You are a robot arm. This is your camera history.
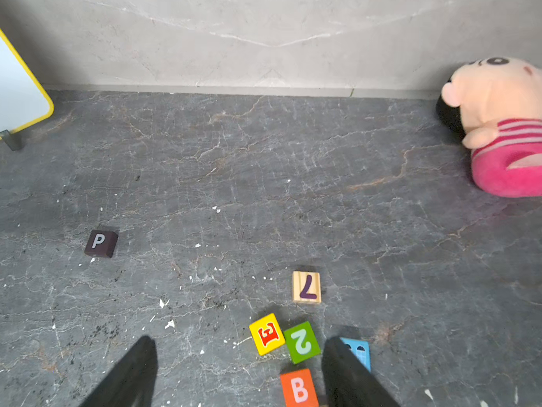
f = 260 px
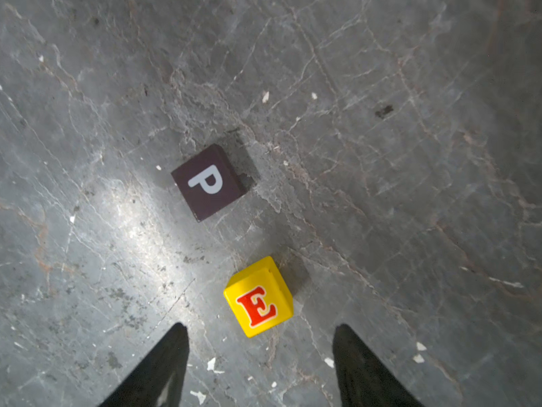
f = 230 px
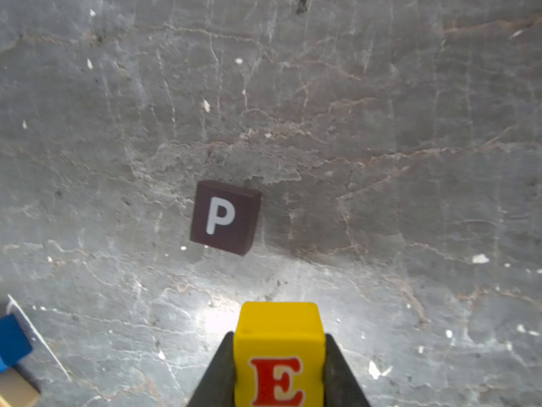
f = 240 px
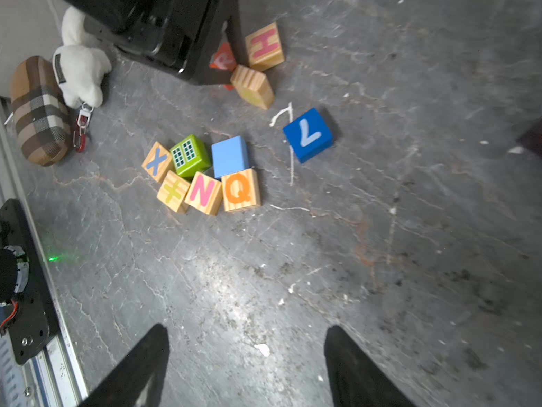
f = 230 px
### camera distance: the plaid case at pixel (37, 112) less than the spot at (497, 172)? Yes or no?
no

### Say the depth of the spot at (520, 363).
5.9 in

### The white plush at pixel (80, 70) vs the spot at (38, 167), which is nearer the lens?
the white plush at pixel (80, 70)

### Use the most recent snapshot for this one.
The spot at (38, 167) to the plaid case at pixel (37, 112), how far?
3.2 in

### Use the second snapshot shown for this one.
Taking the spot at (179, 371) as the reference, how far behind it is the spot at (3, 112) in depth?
2.2 in

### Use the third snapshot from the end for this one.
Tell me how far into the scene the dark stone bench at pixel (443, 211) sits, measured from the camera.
5.0 in

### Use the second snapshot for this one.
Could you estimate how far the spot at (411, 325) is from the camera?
5.4 in

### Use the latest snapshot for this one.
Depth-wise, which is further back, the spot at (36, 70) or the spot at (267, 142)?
the spot at (36, 70)

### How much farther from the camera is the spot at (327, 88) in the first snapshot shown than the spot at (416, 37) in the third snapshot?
14.3 in

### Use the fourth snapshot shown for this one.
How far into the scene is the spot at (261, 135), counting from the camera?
8.4 in

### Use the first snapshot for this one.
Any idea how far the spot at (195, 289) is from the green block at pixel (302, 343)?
5.2 in

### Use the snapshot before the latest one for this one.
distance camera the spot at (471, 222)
4.4 in

